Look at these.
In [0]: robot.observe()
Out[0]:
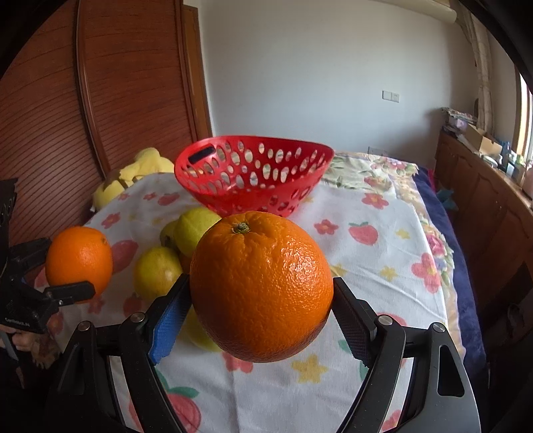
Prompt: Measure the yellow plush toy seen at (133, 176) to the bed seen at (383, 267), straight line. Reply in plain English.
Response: Looks like 32.6 in.

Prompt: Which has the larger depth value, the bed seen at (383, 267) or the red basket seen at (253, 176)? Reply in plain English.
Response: The red basket.

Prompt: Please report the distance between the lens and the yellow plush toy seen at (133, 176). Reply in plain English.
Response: That's 26.6 in.

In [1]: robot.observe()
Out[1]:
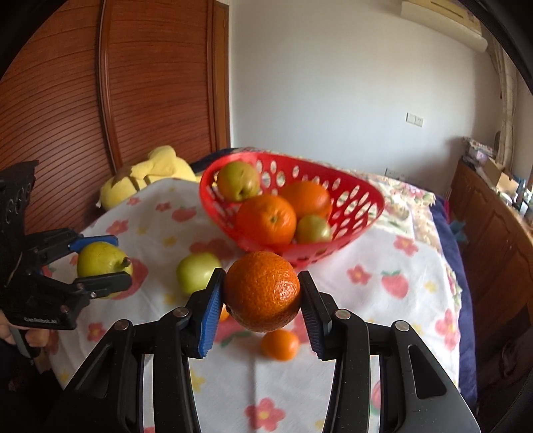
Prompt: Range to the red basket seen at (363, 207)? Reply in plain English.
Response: It's about 10.8 in away.

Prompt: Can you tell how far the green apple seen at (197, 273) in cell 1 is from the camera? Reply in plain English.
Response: I'd estimate 8.3 in.

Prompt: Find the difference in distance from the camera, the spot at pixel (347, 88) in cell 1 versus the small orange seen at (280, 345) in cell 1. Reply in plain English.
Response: I'd say 51.7 in.

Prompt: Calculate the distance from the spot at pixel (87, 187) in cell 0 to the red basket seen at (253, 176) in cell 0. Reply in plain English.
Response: Just about 32.8 in.

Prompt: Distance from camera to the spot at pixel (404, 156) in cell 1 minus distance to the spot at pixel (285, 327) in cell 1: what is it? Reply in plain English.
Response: Around 53.0 in, I think.

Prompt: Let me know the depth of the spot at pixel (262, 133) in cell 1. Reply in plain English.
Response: 84.6 in or so.

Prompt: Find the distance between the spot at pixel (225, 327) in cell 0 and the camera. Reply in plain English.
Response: Looks like 3.1 in.

